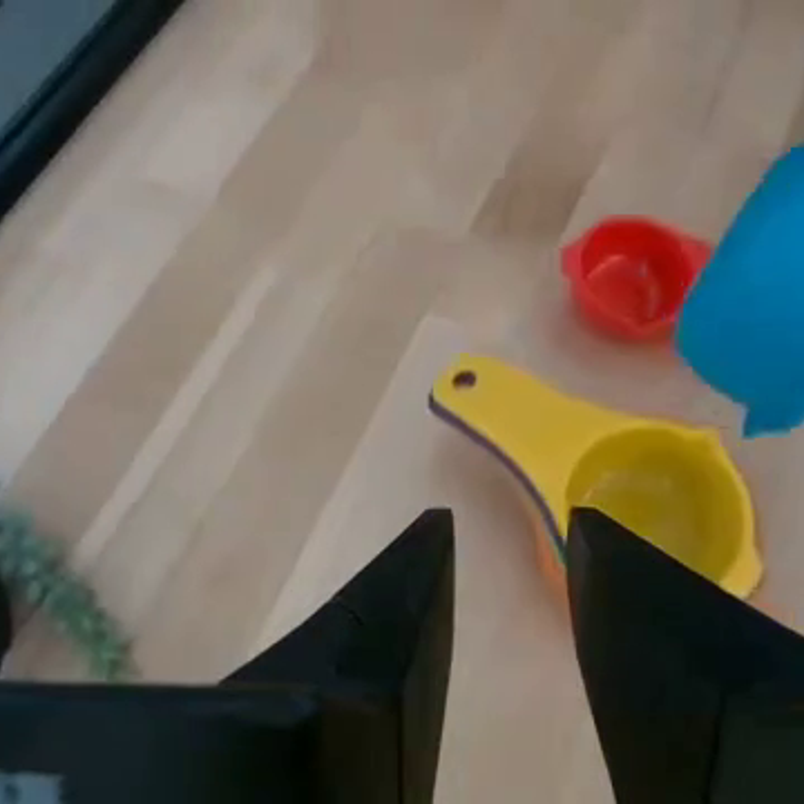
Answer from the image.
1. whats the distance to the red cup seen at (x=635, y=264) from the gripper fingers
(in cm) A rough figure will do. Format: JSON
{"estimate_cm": 29}
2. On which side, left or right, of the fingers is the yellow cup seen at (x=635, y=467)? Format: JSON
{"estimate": "right"}
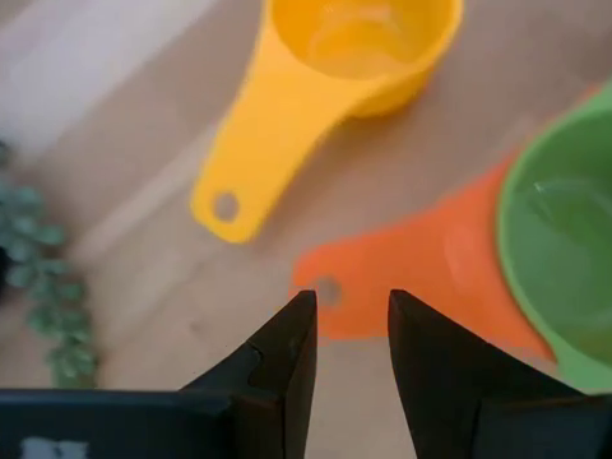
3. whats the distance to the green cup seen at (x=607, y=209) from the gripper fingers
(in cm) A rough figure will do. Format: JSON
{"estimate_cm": 11}
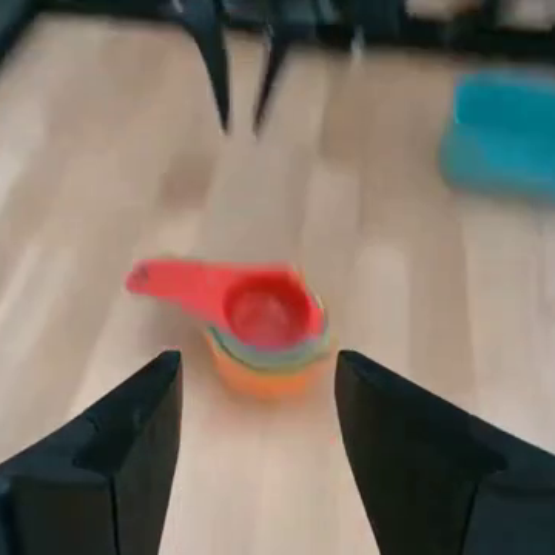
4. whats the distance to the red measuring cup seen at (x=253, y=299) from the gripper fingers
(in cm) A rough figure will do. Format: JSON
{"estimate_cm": 24}
